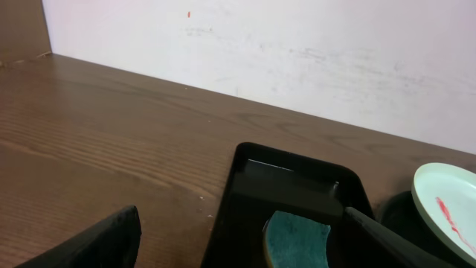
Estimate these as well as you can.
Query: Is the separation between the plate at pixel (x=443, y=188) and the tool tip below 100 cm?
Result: Yep
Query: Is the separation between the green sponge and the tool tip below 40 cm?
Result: Yep
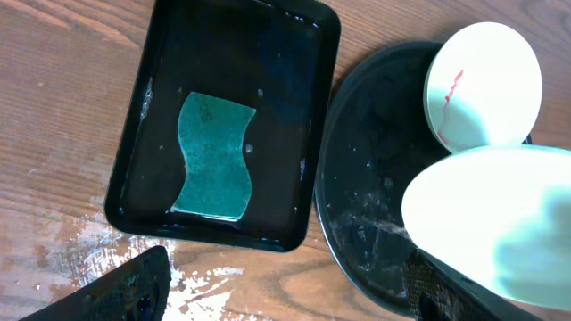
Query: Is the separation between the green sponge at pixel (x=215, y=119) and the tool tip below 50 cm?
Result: Yep
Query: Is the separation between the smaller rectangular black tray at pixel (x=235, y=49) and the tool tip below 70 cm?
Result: Yep
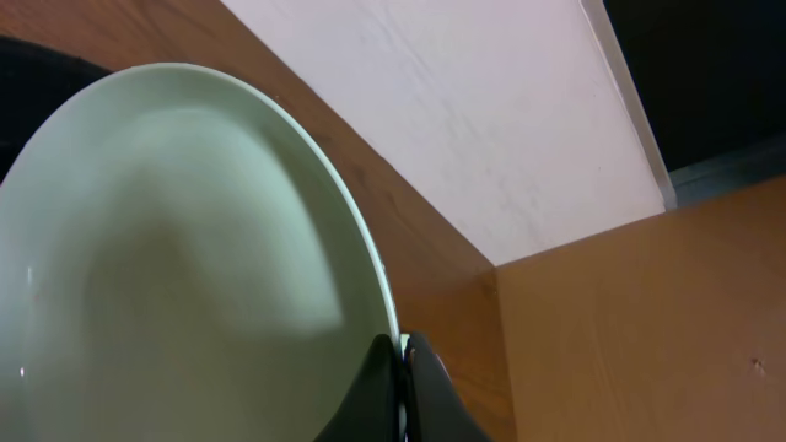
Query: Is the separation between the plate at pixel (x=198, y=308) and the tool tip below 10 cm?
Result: Yep
